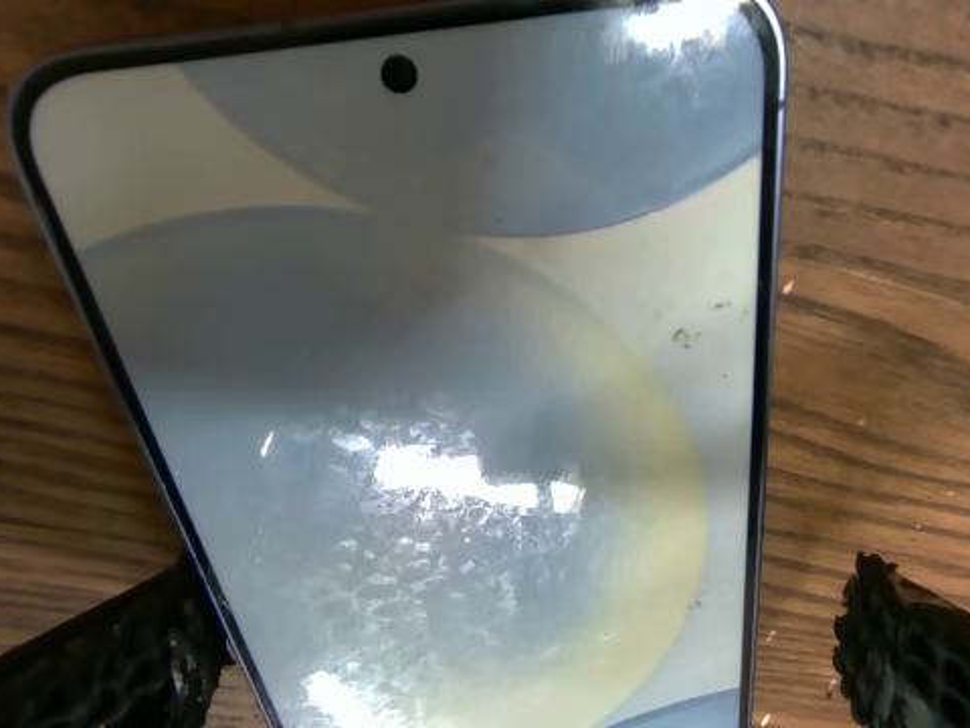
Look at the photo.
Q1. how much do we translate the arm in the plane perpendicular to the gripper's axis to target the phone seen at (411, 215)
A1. I'd say 1.3 cm left and 5.6 cm up.

